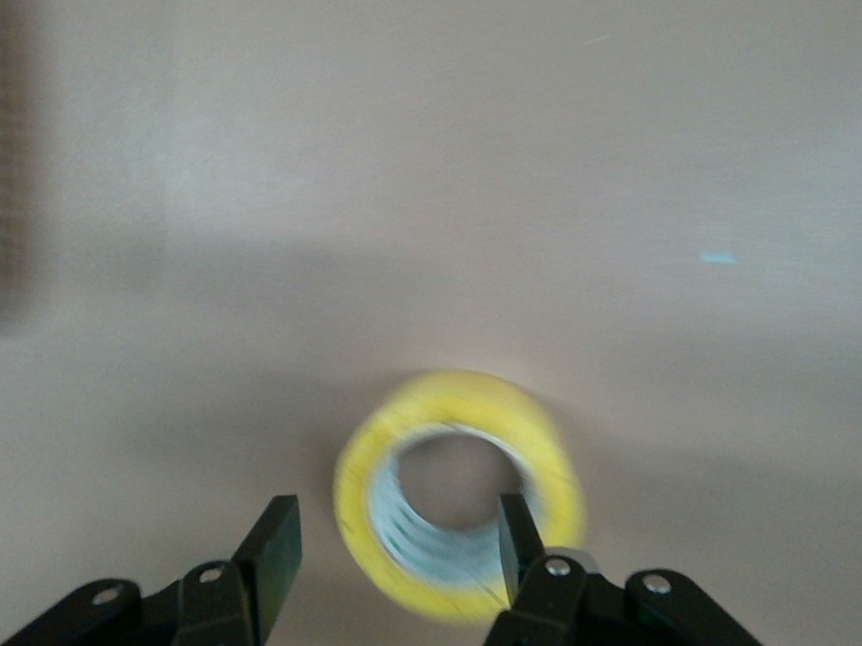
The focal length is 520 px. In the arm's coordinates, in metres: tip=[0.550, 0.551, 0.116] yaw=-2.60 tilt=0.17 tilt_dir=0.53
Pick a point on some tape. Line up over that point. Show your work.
Tape: pixel (441, 572)
Going straight down, the gripper lands at: (435, 438)
Gap right in the image ≈ 0.000 m
Gap up in the image ≈ -0.071 m
Image right, in the arm's axes = (cos(yaw), sin(yaw)) = (cos(-2.60), sin(-2.60)) = (-0.857, -0.516)
Image up, in the arm's axes = (-sin(yaw), cos(yaw)) = (0.516, -0.857)
Move = gap right * image right + gap up * image up = 0.000 * (-0.857, -0.516) + (-0.071) * (0.516, -0.857) = (-0.037, 0.061) m
New position = tip + move = (0.550, 0.551) + (-0.037, 0.061) = (0.513, 0.612) m
Length of the move = sqrt((-0.037)^2 + 0.061^2) = 0.071 m
Lined up before moving (within 0.02 m)? 0.071 >= 0.02, so no
